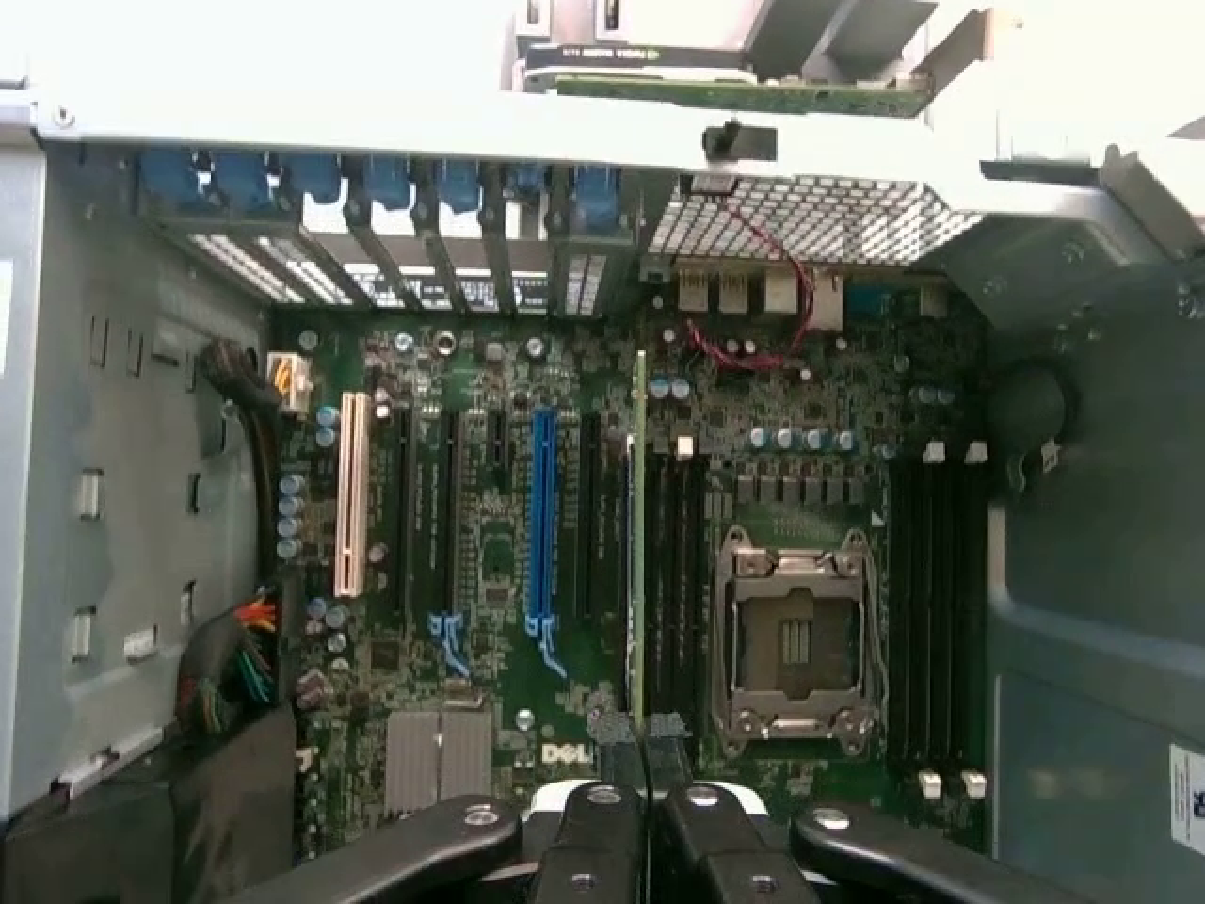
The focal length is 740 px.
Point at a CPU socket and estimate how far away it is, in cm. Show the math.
Position in the image: (793, 678)
Endpoints: (794, 550), (794, 739)
Apparent size = 739 - 550 = 189 px
Physical size: about 8.4 cm
Distance = focal length * physical size / apparent size = 740 * 8.4 / 189 = 32.9 cm
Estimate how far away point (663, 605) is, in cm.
33.0
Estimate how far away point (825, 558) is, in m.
0.336
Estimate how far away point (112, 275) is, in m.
0.210
